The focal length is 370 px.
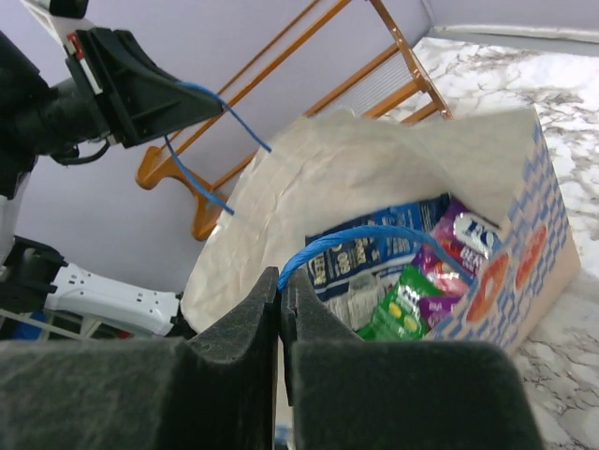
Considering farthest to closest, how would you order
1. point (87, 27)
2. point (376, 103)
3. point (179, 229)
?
point (179, 229) > point (376, 103) > point (87, 27)

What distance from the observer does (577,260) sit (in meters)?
0.381

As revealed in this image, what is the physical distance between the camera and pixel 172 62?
72.8 centimetres

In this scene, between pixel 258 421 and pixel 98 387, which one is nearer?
pixel 98 387

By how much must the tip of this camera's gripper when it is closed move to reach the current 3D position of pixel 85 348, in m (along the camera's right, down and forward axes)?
(-0.013, -0.007, -0.116)

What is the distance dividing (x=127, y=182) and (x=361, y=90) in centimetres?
54.2

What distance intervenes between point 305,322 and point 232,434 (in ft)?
0.122

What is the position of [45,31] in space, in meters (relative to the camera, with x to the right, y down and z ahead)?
(-0.413, -0.314, 0.587)

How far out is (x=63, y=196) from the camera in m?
0.785

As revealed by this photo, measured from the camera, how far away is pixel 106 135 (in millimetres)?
334

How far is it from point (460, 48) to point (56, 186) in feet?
2.874

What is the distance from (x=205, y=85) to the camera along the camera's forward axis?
767 mm

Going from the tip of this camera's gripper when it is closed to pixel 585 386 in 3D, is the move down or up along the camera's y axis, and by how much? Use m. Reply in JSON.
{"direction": "down", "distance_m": 0.133}

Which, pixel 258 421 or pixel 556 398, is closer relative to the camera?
pixel 258 421

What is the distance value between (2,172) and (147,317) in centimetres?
32.1

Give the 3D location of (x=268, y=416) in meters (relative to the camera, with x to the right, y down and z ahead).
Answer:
(-0.006, 0.036, 0.070)

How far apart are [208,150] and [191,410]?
2.740ft

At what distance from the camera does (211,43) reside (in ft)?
2.401

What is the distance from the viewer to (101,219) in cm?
83.6

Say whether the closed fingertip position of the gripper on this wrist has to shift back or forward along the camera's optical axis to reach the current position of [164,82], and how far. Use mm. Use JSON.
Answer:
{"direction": "forward", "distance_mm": 175}

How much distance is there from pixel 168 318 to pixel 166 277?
35.7 cm

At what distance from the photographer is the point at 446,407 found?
0.100ft

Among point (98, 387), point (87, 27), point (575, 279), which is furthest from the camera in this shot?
point (575, 279)

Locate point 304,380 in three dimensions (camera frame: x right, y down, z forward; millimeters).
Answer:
(0, 13, 32)

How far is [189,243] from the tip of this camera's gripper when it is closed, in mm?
833

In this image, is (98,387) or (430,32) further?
(430,32)

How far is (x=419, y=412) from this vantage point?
0.099 ft
